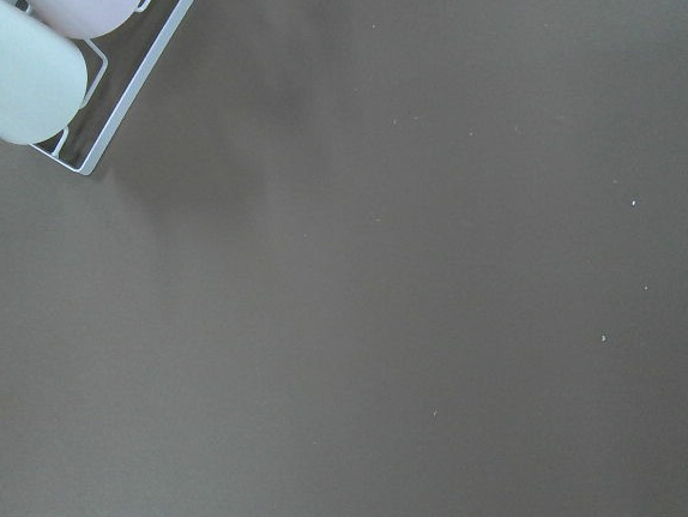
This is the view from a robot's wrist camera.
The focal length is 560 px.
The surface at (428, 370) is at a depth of 404mm.
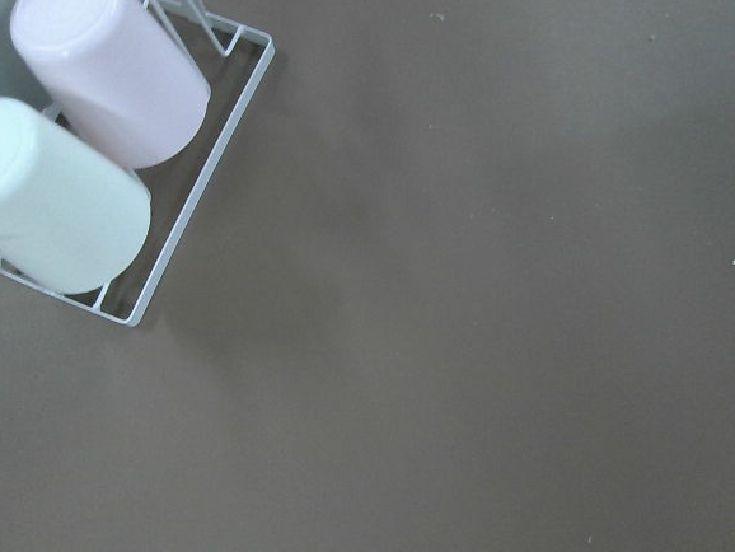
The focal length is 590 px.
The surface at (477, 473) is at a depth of 369mm.
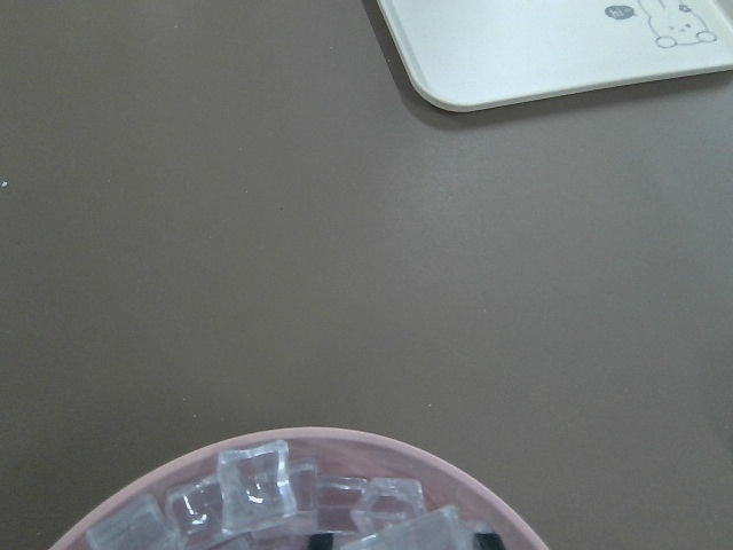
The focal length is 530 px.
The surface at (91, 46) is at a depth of 356mm.
